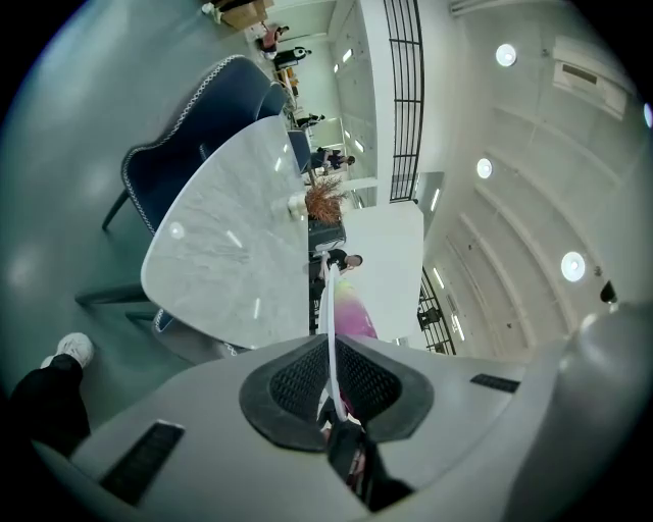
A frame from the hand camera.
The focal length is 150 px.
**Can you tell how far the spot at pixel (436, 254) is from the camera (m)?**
Somewhere near 7.37 m.

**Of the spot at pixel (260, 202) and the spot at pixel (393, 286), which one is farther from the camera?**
The farther one is the spot at pixel (393, 286).

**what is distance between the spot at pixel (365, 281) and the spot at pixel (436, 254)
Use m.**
Best guess: 6.40 m.

